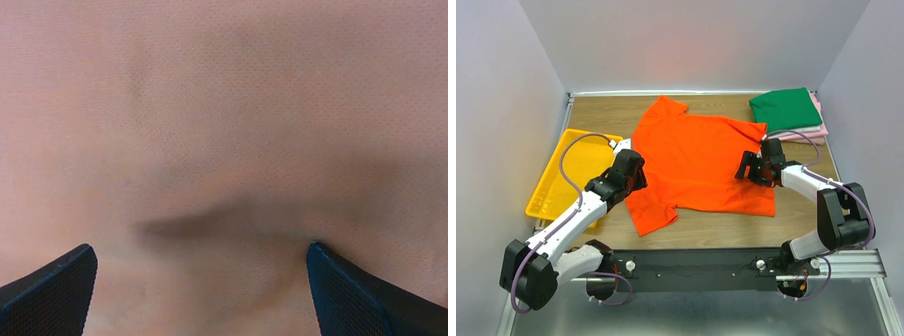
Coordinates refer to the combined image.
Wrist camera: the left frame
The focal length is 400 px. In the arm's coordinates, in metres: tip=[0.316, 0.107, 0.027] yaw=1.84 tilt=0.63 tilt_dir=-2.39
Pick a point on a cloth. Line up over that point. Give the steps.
Cloth: at (213, 74)
Spot straight below the gripper: (211, 237)
Gap right in the image ~ 0.002 m
Gap up in the image ~ 0.063 m
Image right, in the arm's axes = (cos(yaw), sin(yaw)) = (cos(1.84), sin(1.84)) = (-0.266, 0.964)
Image up, in the arm's axes = (-sin(yaw), cos(yaw)) = (-0.964, -0.266)
Move = gap right * image right + gap up * image up = 0.002 * (-0.266, 0.964) + 0.063 * (-0.964, -0.266) = (-0.061, -0.015) m
New position = tip + move = (0.316, 0.107) + (-0.061, -0.015) = (0.255, 0.092) m
Distance to move = sqrt((-0.061)**2 + (-0.015)**2) = 0.063 m
Lined up already (within 0.02 m)? 0.063 >= 0.02, so no
